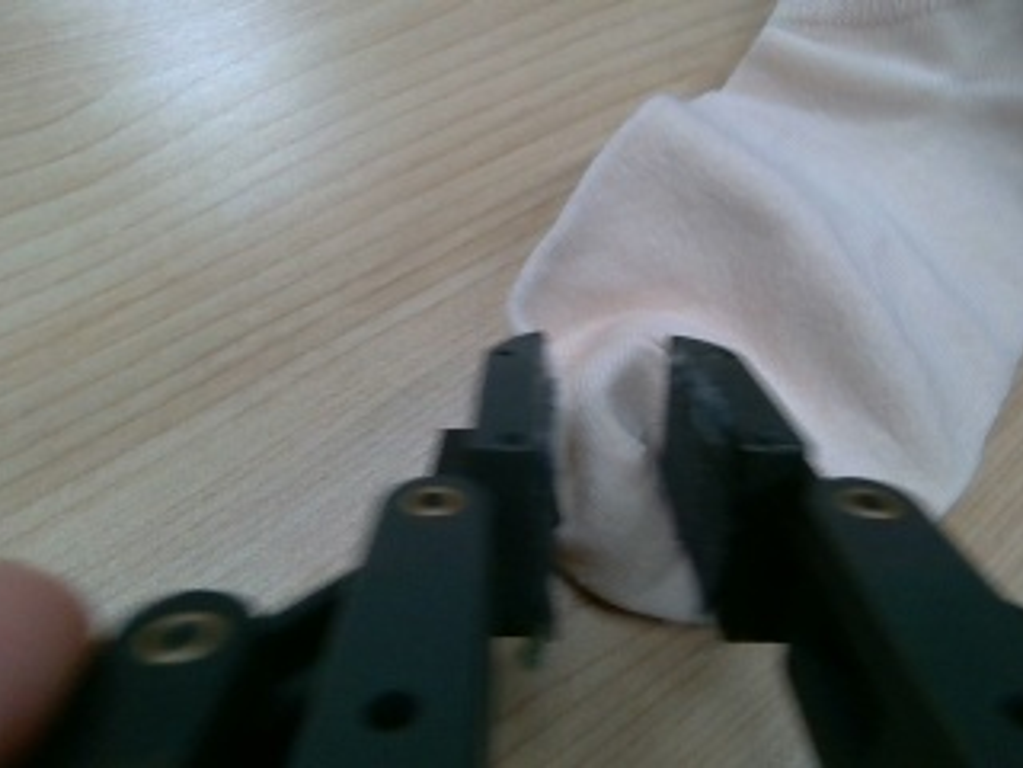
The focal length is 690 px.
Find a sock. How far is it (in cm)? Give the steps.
Pixel: (835, 216)
Opposite edges: (619, 131), (1001, 395)
Span in the image = sqrt((1001 - 619)**2 + (395 - 131)**2) = 464 px
True span ~ 8.4 cm
Distance = focal length * true span / span in the image = 690 * 8.4 / 464 = 12.5 cm
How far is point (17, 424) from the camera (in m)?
0.103
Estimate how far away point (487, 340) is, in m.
0.119
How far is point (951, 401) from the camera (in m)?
0.110
